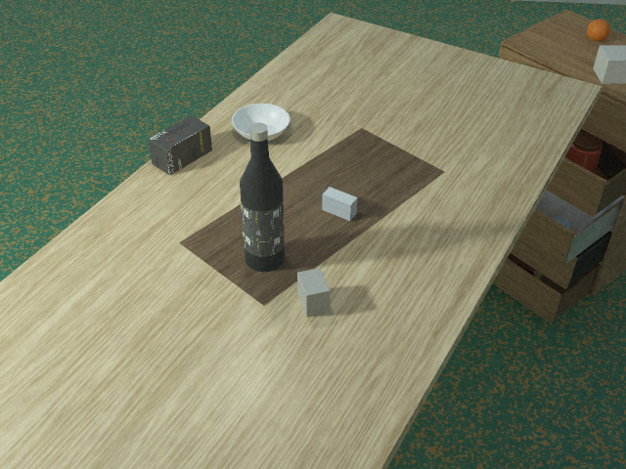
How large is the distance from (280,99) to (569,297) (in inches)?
43.39

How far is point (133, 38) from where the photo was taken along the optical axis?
368.6cm

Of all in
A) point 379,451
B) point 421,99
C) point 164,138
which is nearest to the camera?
point 379,451

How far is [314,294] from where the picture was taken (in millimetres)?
1360

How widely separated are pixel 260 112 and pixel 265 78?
18.9 cm

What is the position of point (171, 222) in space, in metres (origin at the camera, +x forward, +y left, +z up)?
(1.579, 0.285, 0.025)

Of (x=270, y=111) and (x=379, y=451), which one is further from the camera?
(x=270, y=111)

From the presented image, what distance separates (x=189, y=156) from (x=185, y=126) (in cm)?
6.7

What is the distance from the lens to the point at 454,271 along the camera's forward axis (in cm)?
148.2

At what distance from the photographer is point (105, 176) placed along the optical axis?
2.911 meters

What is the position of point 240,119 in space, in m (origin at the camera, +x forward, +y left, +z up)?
(1.812, 0.169, 0.266)

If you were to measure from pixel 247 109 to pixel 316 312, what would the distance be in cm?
63.0

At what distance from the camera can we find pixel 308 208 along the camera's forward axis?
161.2 centimetres

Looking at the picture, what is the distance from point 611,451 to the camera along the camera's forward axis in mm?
2061

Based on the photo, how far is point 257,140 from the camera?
1299 mm

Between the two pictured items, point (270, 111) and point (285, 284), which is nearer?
point (285, 284)

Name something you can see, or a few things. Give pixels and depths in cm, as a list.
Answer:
- bottle [262,206]: 136.6 cm
- block [313,292]: 136.2 cm

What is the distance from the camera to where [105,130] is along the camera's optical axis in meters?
3.130
